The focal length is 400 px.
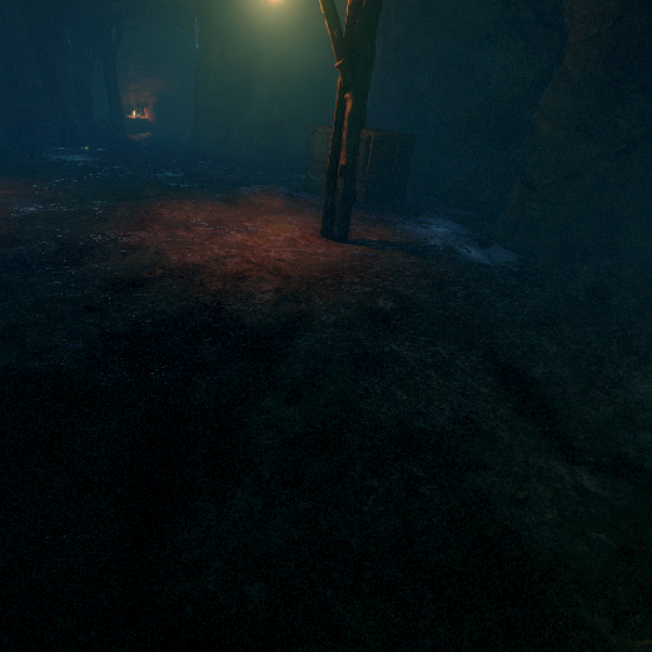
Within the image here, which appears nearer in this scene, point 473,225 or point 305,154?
point 473,225

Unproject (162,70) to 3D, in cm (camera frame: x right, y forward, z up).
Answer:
(-878, 2165, 1349)

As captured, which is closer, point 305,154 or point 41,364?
point 41,364

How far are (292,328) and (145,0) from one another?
1452cm

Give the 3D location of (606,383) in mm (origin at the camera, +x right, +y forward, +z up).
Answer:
(3040, 4557, -649)

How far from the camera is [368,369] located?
4065 millimetres

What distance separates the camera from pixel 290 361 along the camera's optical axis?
411cm

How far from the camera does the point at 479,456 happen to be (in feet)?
10.7

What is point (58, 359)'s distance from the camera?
11.9 ft

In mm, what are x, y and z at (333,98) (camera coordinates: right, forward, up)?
(211, 14709, 7962)

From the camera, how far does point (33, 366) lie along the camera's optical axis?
351 centimetres

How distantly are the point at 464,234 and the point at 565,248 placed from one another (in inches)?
83.9

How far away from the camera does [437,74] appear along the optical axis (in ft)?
40.4

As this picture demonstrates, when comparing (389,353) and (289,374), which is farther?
(389,353)

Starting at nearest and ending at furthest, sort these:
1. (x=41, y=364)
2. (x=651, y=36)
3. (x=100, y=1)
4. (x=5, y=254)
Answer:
1. (x=41, y=364)
2. (x=5, y=254)
3. (x=651, y=36)
4. (x=100, y=1)

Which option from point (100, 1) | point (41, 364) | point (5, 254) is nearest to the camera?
point (41, 364)

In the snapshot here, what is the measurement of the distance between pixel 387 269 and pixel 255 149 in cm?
1040

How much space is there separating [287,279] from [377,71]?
1075 centimetres

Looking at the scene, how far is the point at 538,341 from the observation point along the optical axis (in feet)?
17.4

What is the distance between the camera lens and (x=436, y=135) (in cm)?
1329

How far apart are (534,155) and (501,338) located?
16.9ft

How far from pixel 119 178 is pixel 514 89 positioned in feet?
32.8

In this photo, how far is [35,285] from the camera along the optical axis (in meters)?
4.95
